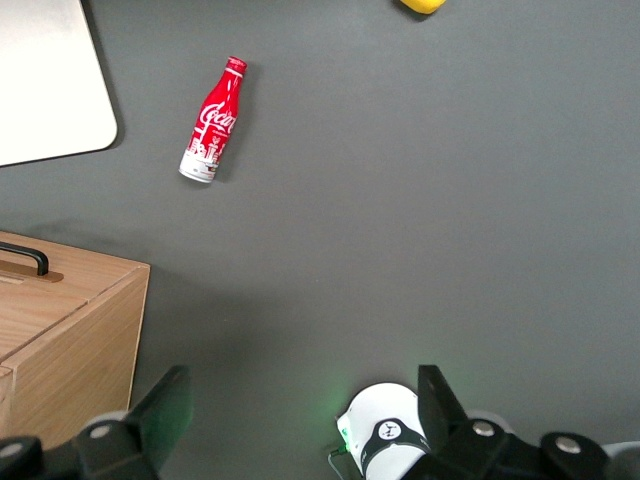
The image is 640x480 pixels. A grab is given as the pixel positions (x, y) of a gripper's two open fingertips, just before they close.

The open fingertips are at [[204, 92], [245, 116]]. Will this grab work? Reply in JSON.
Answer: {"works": true}

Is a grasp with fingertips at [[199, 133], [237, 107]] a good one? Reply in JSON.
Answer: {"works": false, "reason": "too_narrow"}

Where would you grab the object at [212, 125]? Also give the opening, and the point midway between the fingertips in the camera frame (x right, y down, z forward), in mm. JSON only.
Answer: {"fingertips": [[196, 111], [240, 130]], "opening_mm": 71, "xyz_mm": [-163, -184, 590]}

